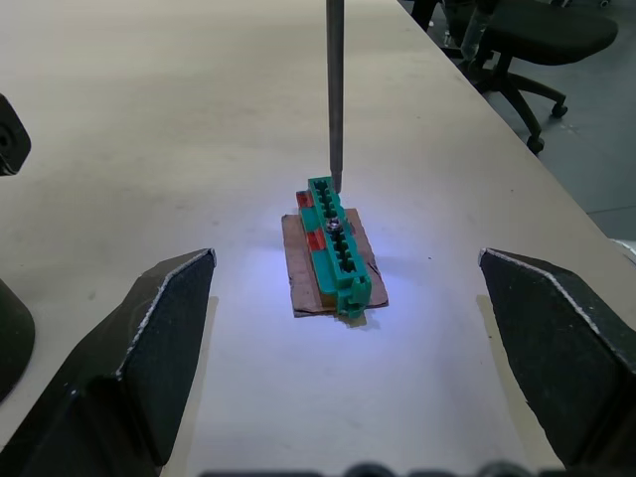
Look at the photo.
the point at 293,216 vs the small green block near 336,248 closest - the small green block near 336,248
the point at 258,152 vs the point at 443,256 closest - the point at 443,256
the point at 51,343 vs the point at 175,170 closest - the point at 51,343
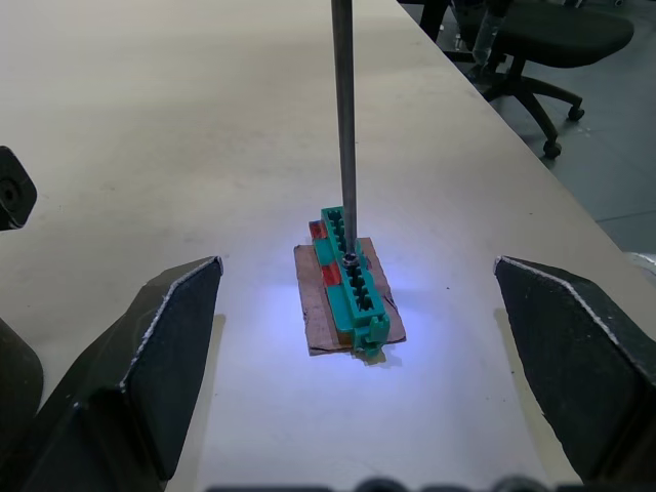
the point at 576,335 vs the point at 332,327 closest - the point at 576,335
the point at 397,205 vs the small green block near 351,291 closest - the small green block near 351,291
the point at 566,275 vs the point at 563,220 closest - the point at 566,275
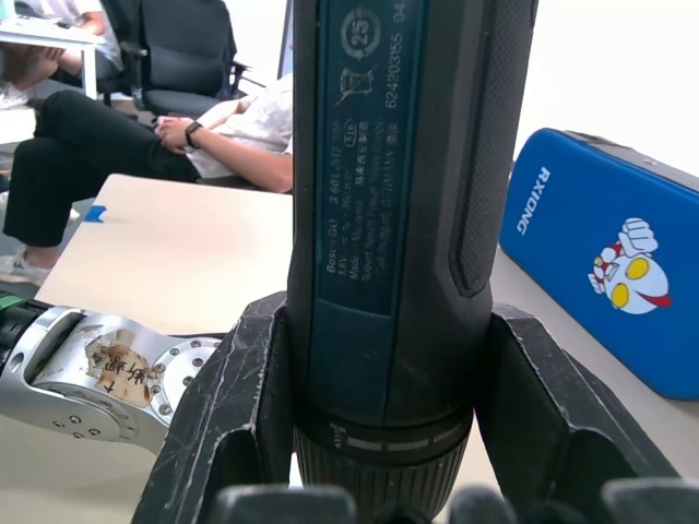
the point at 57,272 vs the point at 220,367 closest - the point at 220,367
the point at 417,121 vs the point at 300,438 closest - the point at 417,121
